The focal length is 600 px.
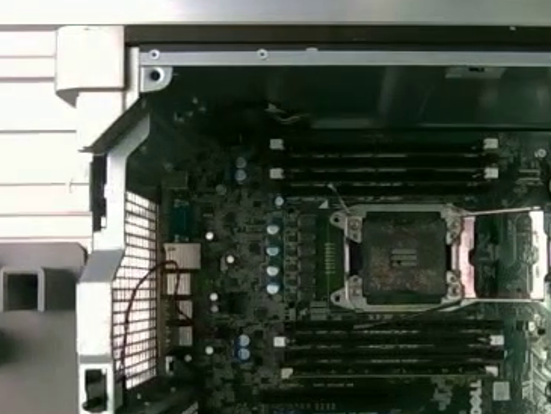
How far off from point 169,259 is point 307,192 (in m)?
0.104

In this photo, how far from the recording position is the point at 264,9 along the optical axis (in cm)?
47.2

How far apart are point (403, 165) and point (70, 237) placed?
0.822 feet

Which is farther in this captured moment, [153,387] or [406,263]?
[406,263]

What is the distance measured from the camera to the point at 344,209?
423 millimetres

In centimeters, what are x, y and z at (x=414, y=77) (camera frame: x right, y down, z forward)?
(7.0, -6.5, 30.5)

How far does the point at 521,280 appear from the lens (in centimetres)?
40.5

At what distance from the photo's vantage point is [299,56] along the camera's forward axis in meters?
0.286

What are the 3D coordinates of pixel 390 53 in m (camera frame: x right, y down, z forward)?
(0.053, -0.071, 0.282)

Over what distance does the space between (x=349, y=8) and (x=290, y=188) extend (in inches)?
5.86

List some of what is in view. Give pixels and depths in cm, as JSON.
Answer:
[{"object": "motherboard", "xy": [249, 358], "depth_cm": 41.6}, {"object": "open socket", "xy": [399, 256], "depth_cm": 41.4}]

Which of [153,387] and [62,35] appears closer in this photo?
[62,35]

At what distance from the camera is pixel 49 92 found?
480 mm

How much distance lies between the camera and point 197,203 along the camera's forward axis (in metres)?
0.436

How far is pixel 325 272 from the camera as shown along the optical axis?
41.9 cm

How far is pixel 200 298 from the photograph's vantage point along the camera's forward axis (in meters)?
0.421

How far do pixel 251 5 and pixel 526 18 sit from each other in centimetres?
20.8
